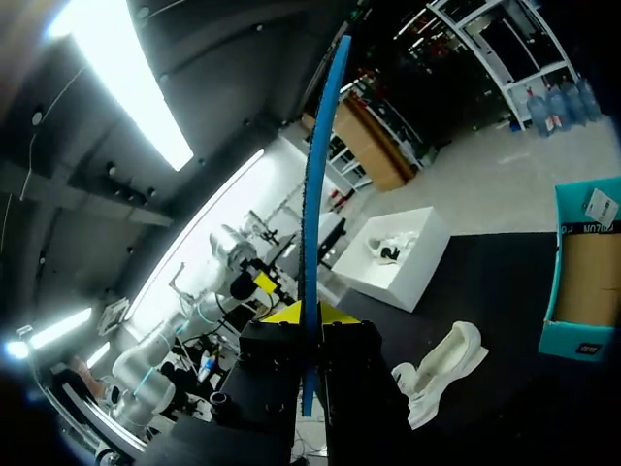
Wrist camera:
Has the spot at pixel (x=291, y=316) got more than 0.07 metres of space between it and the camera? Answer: Yes.
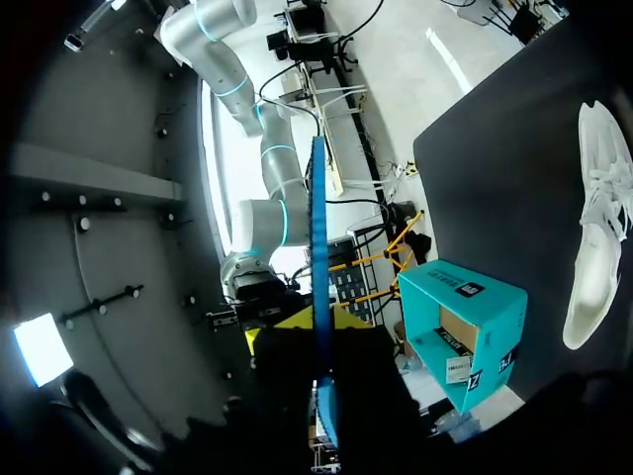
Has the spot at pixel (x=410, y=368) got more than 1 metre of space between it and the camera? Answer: Yes.
